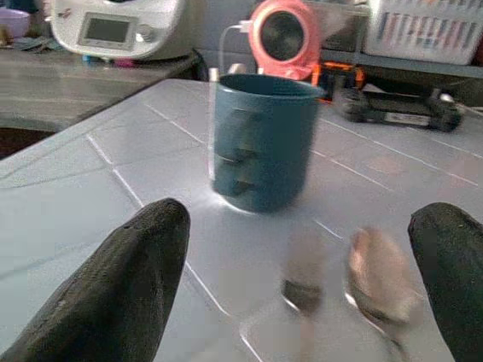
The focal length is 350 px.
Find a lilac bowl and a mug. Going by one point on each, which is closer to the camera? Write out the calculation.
Lilac bowl: pixel (15, 20), depth ≈ 85.6 cm
Mug: pixel (264, 113), depth ≈ 20.7 cm
Depths: 20.7 < 85.6
Answer: mug
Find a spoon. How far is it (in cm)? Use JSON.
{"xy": [380, 286], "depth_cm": 18.3}
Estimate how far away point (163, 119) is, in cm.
45.4
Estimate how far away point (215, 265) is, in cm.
20.2
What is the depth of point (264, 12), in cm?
60.7
